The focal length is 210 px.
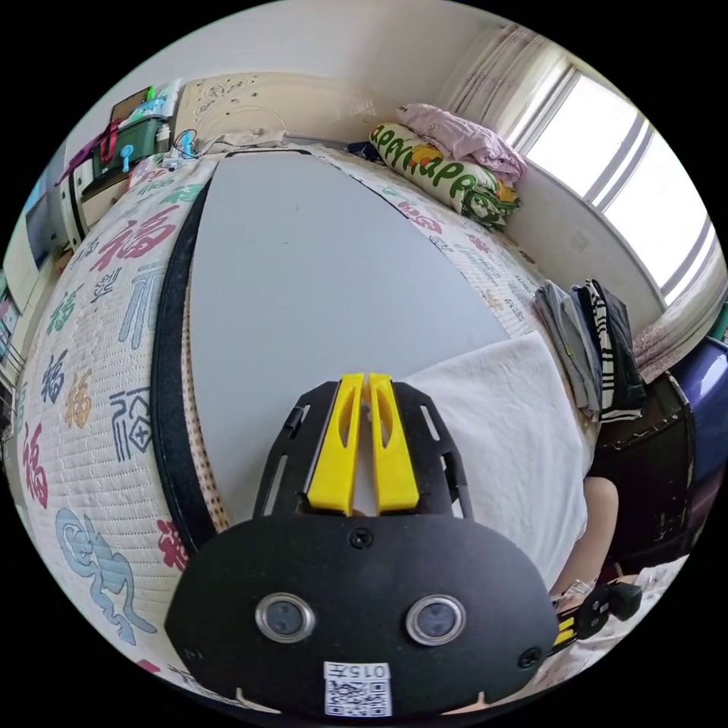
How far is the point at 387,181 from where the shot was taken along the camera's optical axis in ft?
3.207

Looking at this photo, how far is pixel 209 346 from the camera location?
219 mm

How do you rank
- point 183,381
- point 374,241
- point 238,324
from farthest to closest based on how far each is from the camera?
point 374,241
point 238,324
point 183,381

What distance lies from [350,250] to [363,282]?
0.323 feet

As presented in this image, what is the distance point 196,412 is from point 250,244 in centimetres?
31.4

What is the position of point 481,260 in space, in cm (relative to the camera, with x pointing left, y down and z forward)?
(-45.3, -44.1, 70.8)

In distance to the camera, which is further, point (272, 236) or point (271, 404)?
point (272, 236)

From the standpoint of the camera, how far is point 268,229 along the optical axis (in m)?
0.356

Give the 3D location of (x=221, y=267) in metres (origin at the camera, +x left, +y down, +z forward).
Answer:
(0.244, -0.173, 0.279)

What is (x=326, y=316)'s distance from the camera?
28.9 cm

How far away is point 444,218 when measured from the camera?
880mm

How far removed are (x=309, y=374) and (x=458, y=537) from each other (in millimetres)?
221

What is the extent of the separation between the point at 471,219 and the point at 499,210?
1.015 ft

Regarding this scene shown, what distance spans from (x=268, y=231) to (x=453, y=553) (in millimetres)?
508

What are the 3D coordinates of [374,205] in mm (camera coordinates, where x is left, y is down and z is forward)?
(-25, -552, 580)

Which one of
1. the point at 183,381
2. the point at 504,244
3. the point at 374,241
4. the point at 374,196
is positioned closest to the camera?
the point at 183,381

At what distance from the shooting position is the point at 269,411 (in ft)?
0.688

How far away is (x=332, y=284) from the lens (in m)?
0.324

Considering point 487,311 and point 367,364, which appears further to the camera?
point 487,311

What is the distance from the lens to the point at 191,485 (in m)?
0.153

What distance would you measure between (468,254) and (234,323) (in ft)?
2.609

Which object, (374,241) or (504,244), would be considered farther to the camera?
(504,244)

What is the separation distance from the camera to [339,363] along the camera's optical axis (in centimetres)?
25.8
